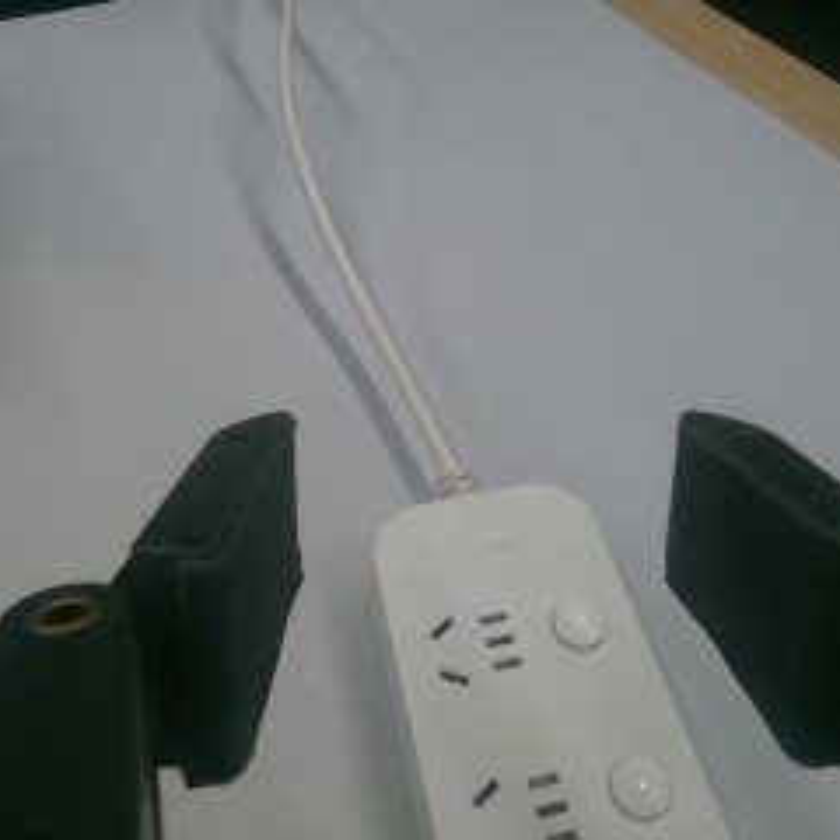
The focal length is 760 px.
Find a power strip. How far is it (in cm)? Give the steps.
Position in the image: (526, 684)
Opposite edges: (407, 708), (650, 654)
Size in pixels = sqrt((650 - 407)^2 + (708 - 654)^2) = 249 px
Real size ≈ 6.4 cm
Depth = focal length * real size / size in pixels = 760 * 6.4 / 249 = 19.5 cm
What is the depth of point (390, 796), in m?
0.20
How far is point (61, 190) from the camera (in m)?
0.36
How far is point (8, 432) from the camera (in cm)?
27.3
